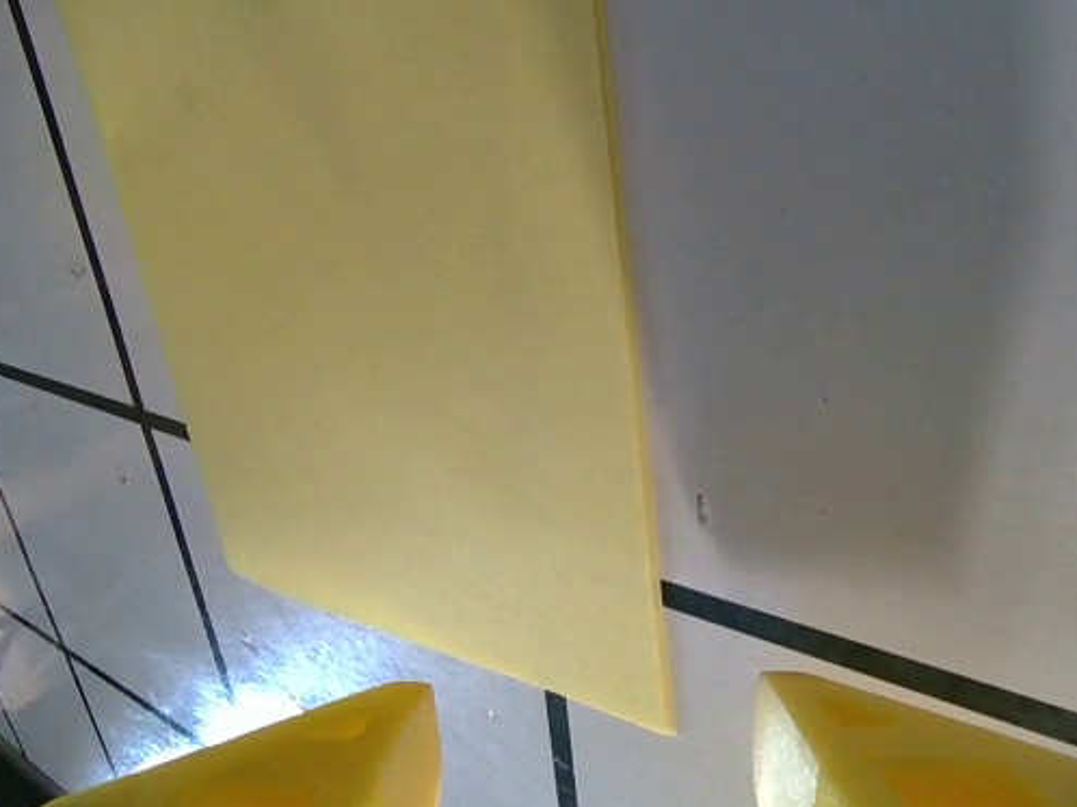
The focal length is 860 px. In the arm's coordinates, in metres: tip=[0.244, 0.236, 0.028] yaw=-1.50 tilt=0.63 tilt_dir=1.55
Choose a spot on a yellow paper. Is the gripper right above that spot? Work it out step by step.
Yellow paper: pixel (344, 72)
Where the gripper would land: (674, 636)
Error right in the picture ≈ -0.045 m
Error up in the picture ≈ 0.065 m
Picture right, in the arm's axes = (cos(yaw), sin(yaw)) = (cos(-1.50), sin(-1.50)) = (0.071, -0.997)
Picture up, in the arm's axes = (-sin(yaw), cos(yaw)) = (0.997, 0.071)
Move = error right * picture right + error up * picture up = -0.045 * (0.071, -0.997) + 0.065 * (0.997, 0.071) = (0.062, 0.049) m
Target = tip + move = (0.244, 0.236) + (0.062, 0.049) = (0.306, 0.285) m
Length of the move = sqrt(0.062^2 + 0.049^2) = 0.079 m
Lined up (within 0.02 m)? 0.079 >= 0.02, so no
